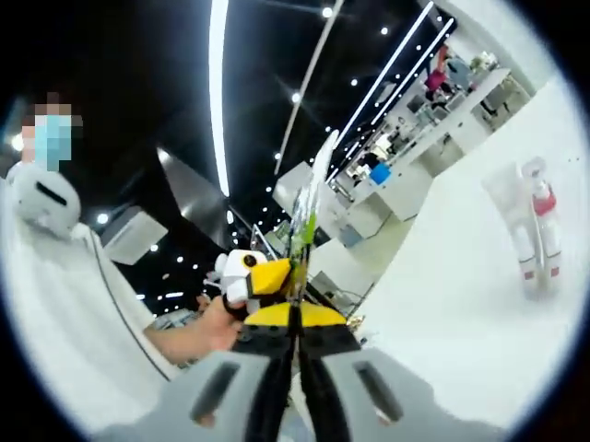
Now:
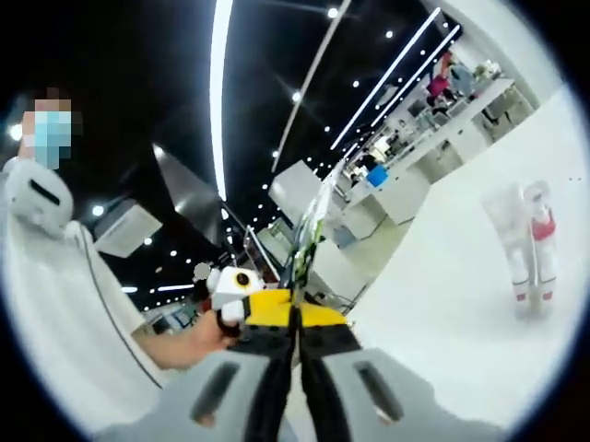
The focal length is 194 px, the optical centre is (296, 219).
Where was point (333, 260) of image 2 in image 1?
[340, 259]
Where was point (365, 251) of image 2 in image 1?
[371, 249]
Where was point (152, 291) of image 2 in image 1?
[160, 298]
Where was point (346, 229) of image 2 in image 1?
[351, 228]
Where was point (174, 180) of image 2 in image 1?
[179, 185]
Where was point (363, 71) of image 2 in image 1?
[361, 69]
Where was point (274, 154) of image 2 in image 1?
[276, 156]
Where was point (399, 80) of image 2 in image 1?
[397, 77]
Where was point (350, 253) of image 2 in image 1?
[357, 252]
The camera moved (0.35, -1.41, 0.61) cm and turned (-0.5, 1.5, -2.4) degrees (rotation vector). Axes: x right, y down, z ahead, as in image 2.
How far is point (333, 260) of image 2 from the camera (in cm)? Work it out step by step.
Match in image 1: (340, 259)
Lens distortion: small
Corrected for the turn = (340, 259) rotated by (0.5, -1.5, 2.4) degrees = (333, 259)
Disparity in y = 259 − 260 = -1 px, too small to triangulate
Estimated depth ≈ 211.2 cm
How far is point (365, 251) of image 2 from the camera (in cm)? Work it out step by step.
Match in image 1: (371, 249)
Lens distortion: small
Corrected for the turn = (371, 249) rotated by (0.5, -1.5, 2.4) degrees = (364, 250)
Disparity in x = 364 − 365 = -1 px, too small to triangulate
Estimated depth ≈ 312.4 cm
